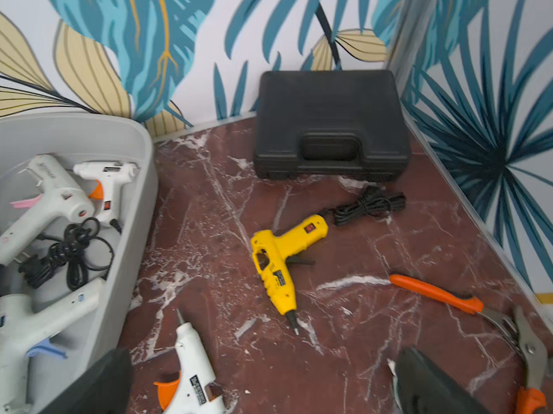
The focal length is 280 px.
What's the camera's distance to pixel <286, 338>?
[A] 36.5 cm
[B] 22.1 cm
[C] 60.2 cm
A
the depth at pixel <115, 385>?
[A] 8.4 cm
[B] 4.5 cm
A
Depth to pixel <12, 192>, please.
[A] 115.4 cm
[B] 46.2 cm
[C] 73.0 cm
B
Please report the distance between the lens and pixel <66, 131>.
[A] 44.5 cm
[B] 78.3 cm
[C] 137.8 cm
A
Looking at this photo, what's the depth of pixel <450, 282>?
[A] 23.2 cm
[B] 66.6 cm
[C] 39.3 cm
C
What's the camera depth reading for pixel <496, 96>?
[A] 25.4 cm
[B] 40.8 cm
B
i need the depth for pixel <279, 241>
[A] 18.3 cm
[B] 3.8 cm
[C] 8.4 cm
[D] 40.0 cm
D
